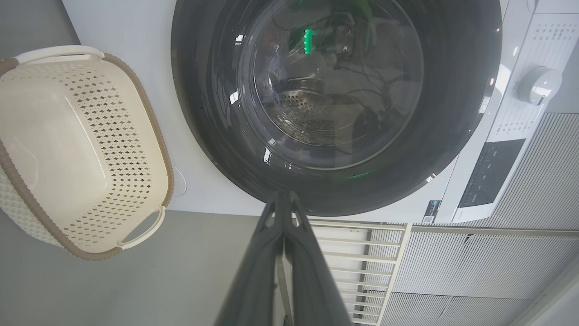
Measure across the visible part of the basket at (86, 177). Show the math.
True span ≈ 29.2 cm
Edges: (86, 46), (86, 258)
Span in pixels = 258 - 46 = 212 px
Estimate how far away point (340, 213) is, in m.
0.424
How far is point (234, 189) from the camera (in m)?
0.497
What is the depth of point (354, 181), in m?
0.403
